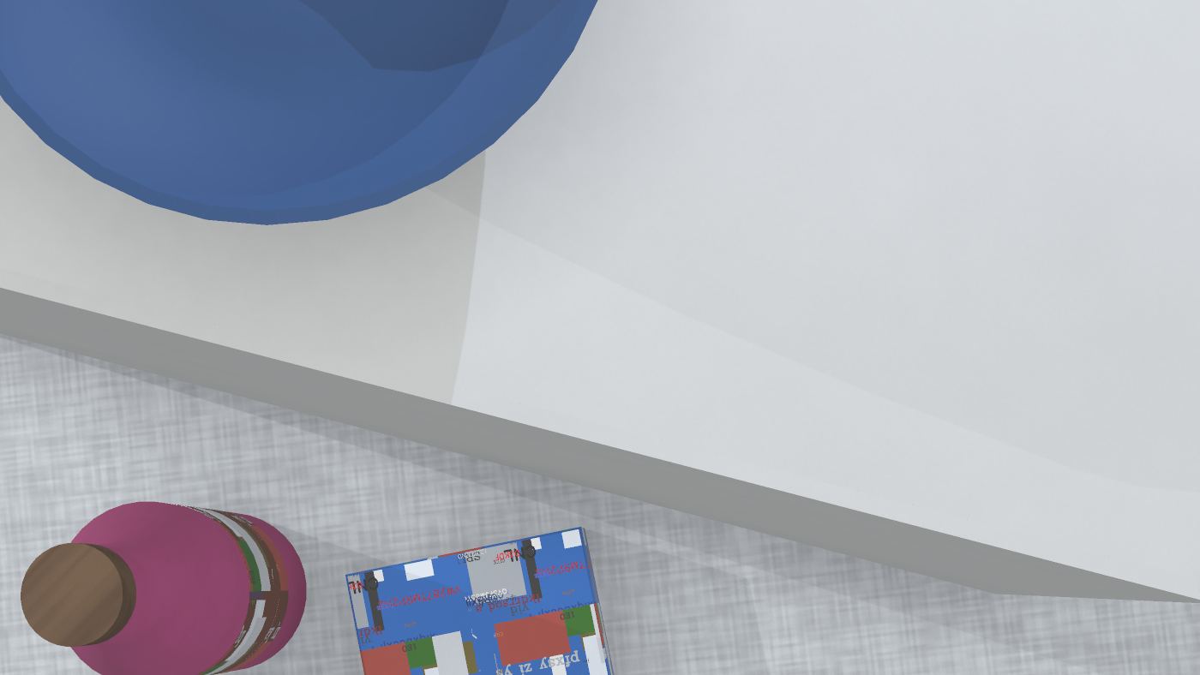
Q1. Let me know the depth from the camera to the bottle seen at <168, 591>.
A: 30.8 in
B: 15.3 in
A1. A

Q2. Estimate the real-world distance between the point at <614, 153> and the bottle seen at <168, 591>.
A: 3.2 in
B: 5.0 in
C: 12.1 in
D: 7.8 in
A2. C

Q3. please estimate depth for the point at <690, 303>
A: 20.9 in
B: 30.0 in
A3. A

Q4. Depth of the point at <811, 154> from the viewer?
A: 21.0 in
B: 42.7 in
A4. A

